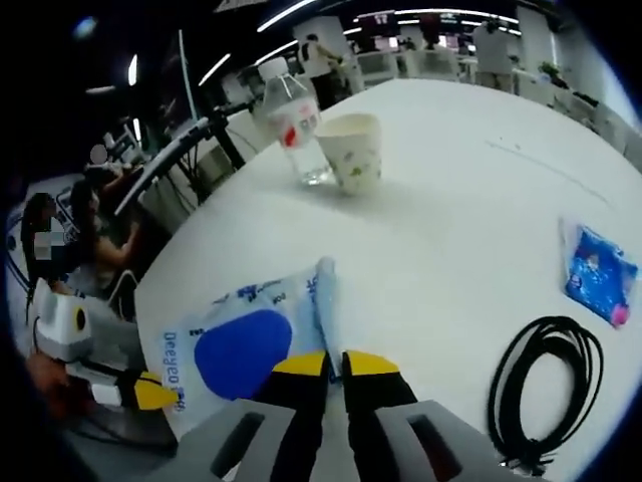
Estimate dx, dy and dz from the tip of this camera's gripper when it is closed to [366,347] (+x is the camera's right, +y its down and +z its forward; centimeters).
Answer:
(1.5, 1.5, 1.4)

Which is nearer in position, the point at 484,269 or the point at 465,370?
the point at 465,370

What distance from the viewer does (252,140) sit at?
1.62m

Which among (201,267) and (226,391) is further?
(201,267)

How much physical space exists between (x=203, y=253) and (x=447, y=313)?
0.31m

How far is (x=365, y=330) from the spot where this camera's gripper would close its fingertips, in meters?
0.03

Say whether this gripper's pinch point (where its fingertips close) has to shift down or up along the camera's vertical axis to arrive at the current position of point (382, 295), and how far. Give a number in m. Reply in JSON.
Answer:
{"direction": "up", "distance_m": 0.020}

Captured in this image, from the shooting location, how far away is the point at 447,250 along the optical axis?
166mm

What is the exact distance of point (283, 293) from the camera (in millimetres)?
180

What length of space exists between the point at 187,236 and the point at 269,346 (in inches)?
11.90

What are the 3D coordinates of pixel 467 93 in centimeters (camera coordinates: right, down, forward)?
(42.4, -48.3, 41.5)

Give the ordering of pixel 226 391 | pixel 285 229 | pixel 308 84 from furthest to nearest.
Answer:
pixel 308 84
pixel 285 229
pixel 226 391

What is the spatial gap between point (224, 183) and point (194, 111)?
7.14 inches

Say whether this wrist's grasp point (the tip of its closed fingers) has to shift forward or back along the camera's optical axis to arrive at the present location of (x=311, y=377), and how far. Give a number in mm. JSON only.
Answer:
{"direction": "back", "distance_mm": 49}

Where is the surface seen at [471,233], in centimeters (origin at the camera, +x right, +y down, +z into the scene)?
(13.2, -1.6, 16.6)

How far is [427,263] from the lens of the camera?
165 mm

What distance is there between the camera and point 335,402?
122mm

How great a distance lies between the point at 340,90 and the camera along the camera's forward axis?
8.591 feet

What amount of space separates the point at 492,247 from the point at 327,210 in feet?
0.59

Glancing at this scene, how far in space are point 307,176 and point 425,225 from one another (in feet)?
0.55

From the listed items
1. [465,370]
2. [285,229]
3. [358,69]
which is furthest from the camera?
[358,69]

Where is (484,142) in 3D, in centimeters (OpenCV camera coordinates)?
(25.1, -17.7, 24.6)

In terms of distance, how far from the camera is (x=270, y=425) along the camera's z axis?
0.04 m

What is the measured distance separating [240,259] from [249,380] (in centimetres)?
14.5

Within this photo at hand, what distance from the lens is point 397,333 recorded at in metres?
0.14

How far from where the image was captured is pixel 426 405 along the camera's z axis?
0.05 meters

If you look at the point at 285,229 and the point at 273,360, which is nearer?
the point at 273,360
